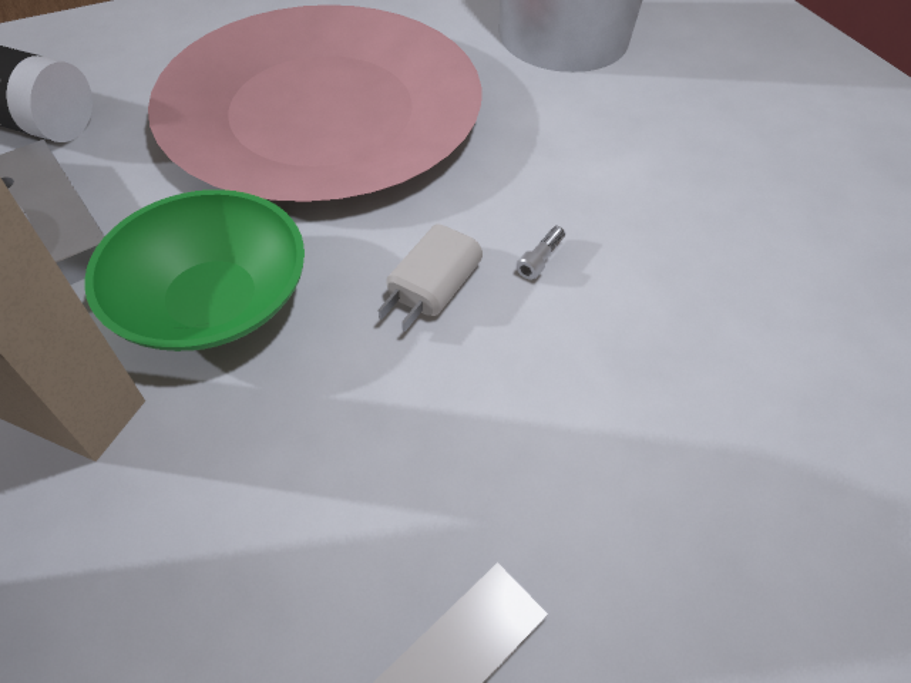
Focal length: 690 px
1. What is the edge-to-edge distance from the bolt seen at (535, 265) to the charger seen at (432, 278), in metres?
0.017 m.
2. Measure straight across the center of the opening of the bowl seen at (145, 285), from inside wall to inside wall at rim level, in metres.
0.087 m.
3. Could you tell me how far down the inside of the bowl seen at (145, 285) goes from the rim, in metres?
0.022 m.
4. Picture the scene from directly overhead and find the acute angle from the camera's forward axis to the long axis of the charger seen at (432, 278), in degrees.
29 degrees.
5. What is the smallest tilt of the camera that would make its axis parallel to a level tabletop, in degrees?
54 degrees.
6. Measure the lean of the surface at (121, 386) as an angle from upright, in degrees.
0 degrees.
